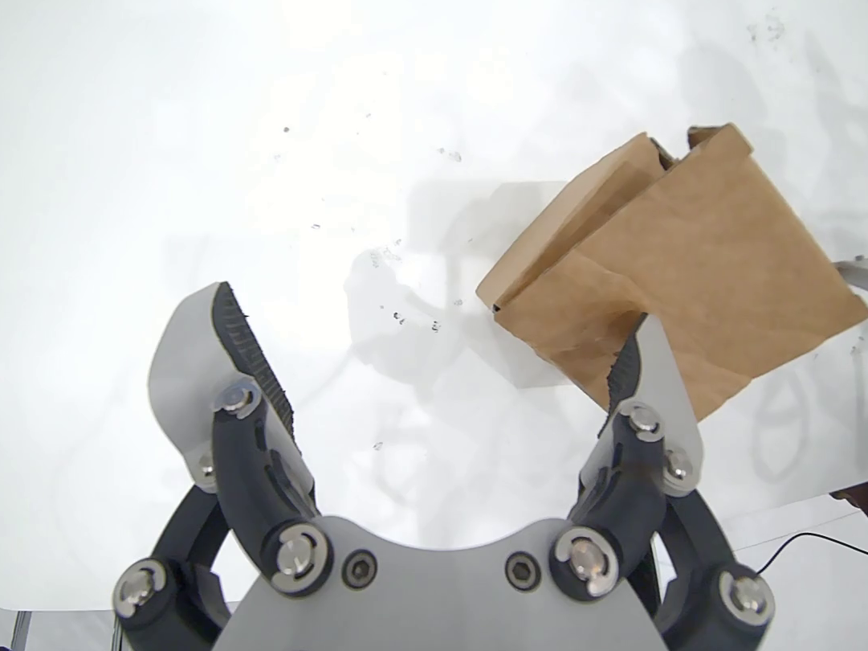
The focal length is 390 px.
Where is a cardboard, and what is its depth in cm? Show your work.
Position in the image: (698, 240)
Edges: (557, 366), (784, 201)
Span in the image = sqrt((784 - 557)^2 + (366 - 201)^2) = 281 px
True span ≈ 8.1 cm
Distance from the camera = focal length * true span / span in the image = 390 * 8.1 / 281 = 11.2 cm
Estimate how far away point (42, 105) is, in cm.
19.6
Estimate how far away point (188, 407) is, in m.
0.08
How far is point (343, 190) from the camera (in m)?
0.20
